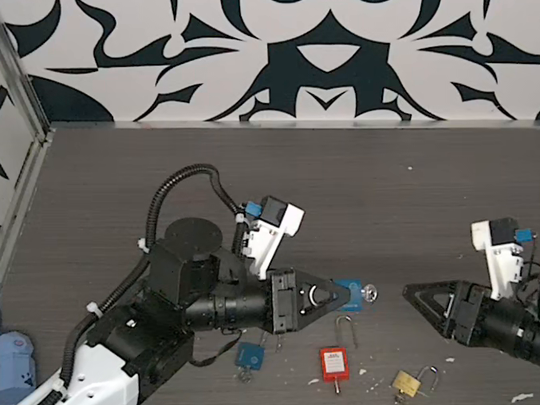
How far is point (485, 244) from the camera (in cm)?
68.6
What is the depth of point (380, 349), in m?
0.933
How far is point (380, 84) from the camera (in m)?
1.229
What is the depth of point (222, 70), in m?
1.176
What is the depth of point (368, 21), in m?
1.104
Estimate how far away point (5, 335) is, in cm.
89.9
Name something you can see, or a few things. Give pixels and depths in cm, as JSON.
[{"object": "brass padlock", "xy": [409, 384], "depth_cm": 89.7}, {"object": "red safety padlock", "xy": [334, 363], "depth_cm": 90.3}]
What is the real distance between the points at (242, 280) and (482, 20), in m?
0.732
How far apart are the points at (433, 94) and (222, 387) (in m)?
0.707
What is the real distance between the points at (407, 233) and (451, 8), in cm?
57.7
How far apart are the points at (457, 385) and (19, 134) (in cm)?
97.4
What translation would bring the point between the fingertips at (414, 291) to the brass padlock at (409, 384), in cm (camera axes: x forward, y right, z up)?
15.9, 2.3, -16.5
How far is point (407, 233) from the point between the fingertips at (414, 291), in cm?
9.9
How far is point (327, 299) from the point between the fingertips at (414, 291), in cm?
11.8
